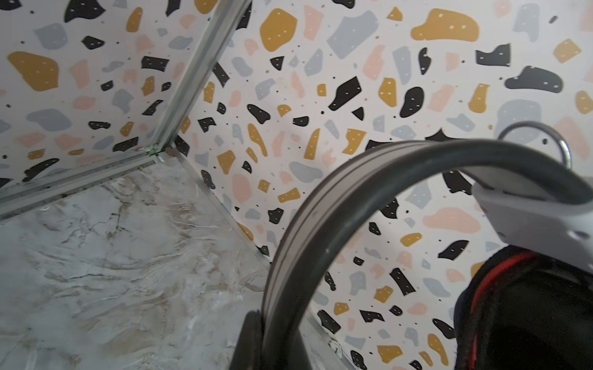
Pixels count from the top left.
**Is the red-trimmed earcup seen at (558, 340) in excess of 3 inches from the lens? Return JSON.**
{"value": true}

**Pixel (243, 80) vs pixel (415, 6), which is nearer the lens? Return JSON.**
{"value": "pixel (415, 6)"}

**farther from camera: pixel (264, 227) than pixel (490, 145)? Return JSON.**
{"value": true}

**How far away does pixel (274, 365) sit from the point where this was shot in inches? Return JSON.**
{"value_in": 2.7}

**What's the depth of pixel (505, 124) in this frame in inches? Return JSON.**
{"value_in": 14.8}

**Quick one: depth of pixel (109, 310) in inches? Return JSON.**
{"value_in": 13.5}

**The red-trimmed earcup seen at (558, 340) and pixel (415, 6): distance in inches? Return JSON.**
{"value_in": 14.9}

